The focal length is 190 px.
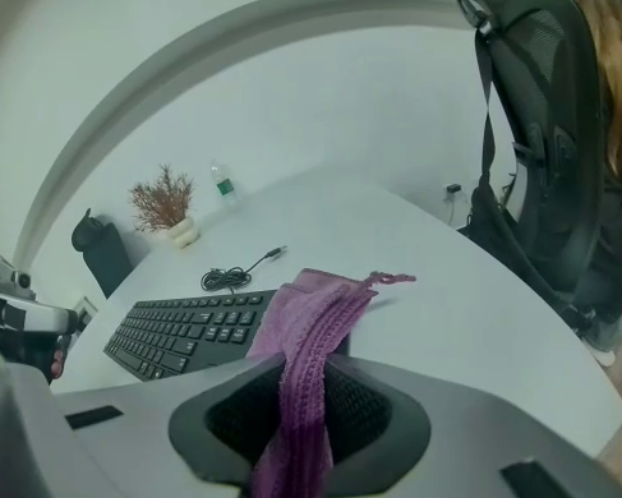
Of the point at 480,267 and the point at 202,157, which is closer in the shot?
the point at 480,267

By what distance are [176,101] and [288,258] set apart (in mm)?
957

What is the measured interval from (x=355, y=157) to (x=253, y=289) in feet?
2.727

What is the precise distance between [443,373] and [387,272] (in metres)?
0.101

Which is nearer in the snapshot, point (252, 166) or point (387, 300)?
point (387, 300)

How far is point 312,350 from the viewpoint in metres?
0.096

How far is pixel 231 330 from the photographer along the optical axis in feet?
0.534

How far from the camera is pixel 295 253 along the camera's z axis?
268 millimetres

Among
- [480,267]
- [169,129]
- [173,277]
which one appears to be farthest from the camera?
[169,129]

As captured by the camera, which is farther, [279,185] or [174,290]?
[279,185]

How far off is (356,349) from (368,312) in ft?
0.111

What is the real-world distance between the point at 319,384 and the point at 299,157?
885mm

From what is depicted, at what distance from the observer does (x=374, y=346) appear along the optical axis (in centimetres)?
12.3

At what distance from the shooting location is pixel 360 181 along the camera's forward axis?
17.18 inches

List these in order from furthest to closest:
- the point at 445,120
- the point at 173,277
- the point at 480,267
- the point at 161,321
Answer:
the point at 445,120
the point at 173,277
the point at 161,321
the point at 480,267

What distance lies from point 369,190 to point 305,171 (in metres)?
0.513

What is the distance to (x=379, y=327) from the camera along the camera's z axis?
13.5cm

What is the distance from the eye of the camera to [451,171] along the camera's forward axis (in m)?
0.921

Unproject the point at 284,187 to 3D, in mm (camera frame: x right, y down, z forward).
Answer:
(-98, -230, 699)

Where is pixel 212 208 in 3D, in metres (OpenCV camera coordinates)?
(-0.481, -0.203, 0.882)

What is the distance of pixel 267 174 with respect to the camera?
0.847 m

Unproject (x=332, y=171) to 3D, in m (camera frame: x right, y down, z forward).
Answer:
(0.074, -0.264, 0.640)

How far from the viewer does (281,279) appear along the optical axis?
23.0cm
